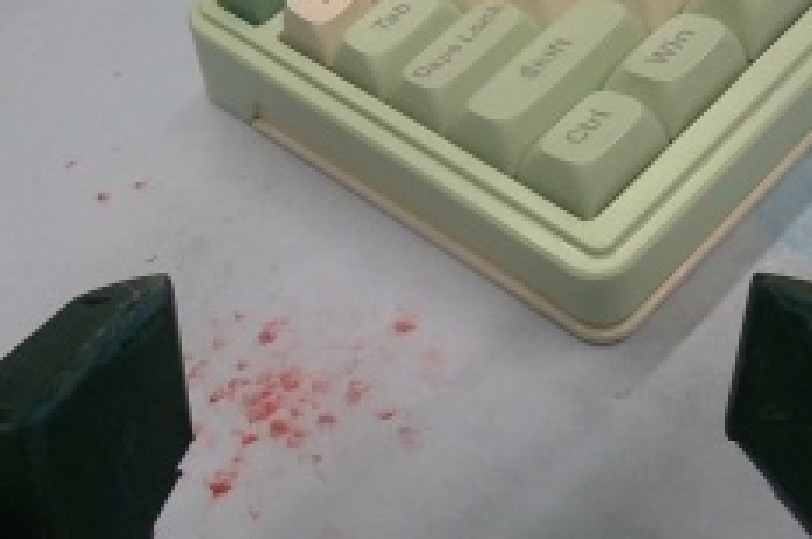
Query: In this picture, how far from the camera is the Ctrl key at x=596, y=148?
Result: 13.2 centimeters
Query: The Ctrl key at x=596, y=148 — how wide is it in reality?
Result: 2.2 centimeters
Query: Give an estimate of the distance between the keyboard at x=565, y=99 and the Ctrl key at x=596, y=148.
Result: 1.7 centimeters
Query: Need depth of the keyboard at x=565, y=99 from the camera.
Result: 14.3 centimeters
